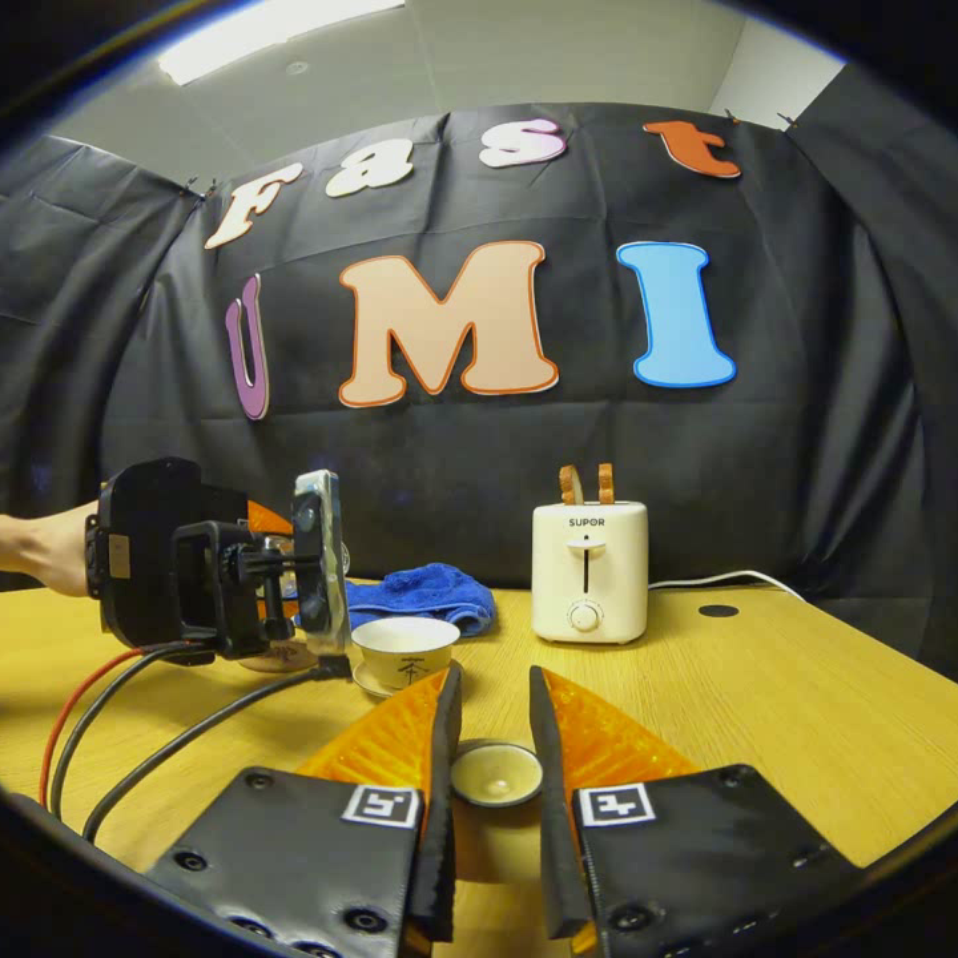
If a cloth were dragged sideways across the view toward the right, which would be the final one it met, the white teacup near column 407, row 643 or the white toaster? the white toaster
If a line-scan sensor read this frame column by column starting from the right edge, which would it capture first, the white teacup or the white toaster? the white toaster
